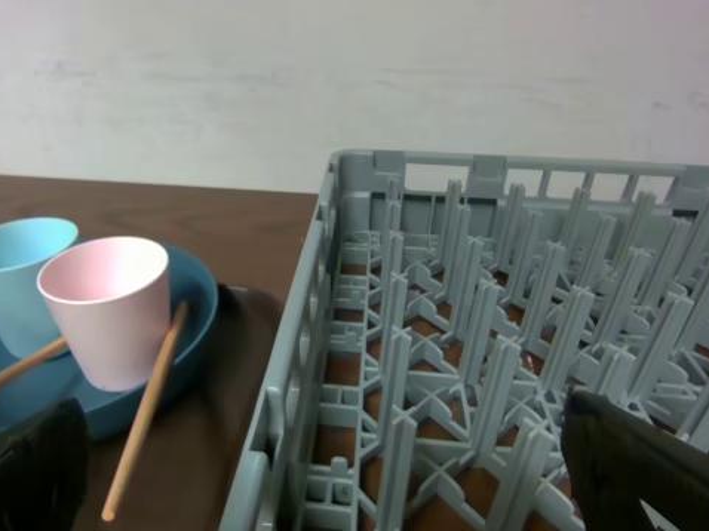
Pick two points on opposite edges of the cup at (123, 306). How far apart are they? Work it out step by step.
Actual size: about 6.7 cm
Opposite edges: (65, 337), (168, 283)
Apparent size = sqrt((168 - 65)^2 + (337 - 283)^2) = 116 px
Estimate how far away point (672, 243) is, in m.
0.401
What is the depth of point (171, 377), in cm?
28.7
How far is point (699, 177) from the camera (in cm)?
42.8
